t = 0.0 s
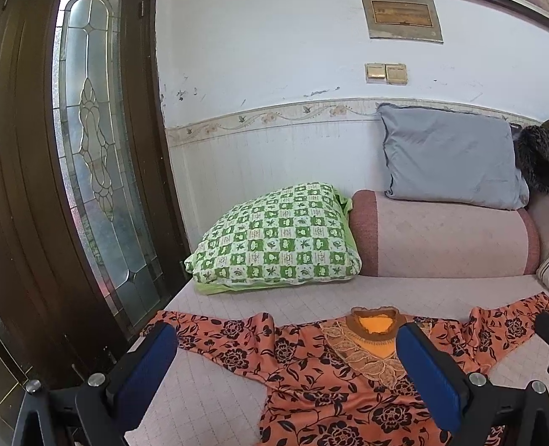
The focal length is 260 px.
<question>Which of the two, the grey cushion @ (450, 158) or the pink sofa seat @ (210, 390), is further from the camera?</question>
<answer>The grey cushion.</answer>
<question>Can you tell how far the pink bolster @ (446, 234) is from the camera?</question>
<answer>About 30.0 inches.</answer>
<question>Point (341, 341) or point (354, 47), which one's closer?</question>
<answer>Point (341, 341).</answer>
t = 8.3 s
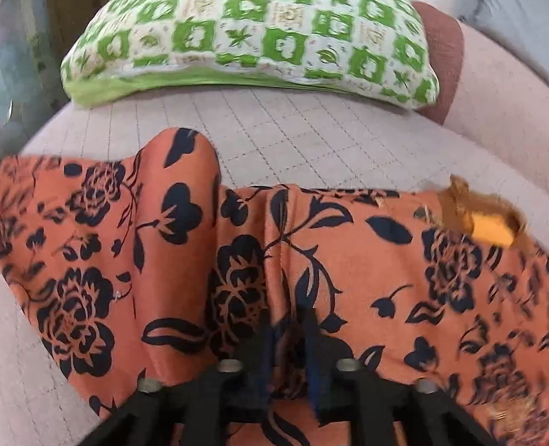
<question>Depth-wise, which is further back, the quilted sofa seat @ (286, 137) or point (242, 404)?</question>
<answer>The quilted sofa seat @ (286, 137).</answer>
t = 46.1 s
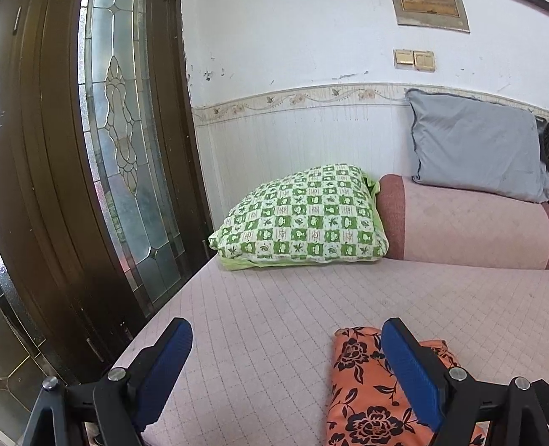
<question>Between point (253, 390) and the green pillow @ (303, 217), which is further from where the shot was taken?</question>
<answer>The green pillow @ (303, 217).</answer>
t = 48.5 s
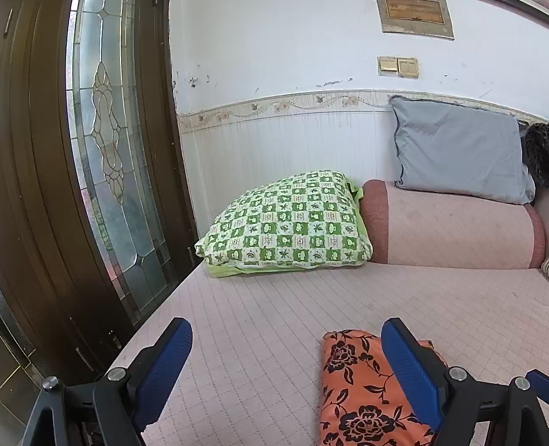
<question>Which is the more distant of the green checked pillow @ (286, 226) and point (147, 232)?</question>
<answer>Point (147, 232).</answer>
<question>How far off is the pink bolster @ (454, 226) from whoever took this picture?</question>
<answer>About 28.7 inches.</answer>
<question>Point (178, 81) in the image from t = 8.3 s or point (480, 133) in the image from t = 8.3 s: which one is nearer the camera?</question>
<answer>Point (178, 81) in the image from t = 8.3 s.</answer>
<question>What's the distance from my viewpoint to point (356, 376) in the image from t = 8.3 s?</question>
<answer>About 2.6 inches.</answer>
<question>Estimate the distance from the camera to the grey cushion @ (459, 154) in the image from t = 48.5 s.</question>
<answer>About 30.2 inches.</answer>
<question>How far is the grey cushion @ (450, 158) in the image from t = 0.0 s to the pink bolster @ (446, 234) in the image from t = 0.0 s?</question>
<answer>About 12.0 inches.</answer>
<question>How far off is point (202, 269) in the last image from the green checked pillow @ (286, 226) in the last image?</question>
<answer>About 13.0 inches.</answer>
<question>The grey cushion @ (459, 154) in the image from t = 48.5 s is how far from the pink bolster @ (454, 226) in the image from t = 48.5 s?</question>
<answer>About 11.3 inches.</answer>
